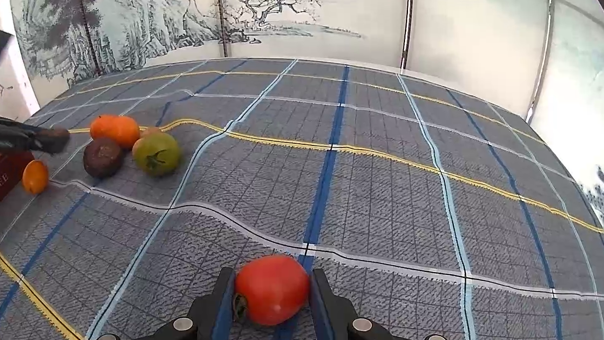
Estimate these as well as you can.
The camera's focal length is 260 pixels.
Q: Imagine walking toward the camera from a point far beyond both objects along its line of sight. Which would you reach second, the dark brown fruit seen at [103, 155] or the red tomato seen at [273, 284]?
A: the red tomato
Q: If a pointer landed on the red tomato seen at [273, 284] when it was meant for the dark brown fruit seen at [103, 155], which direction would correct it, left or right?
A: left
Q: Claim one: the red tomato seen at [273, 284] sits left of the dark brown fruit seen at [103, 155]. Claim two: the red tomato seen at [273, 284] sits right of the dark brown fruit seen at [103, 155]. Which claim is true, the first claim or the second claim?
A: the second claim
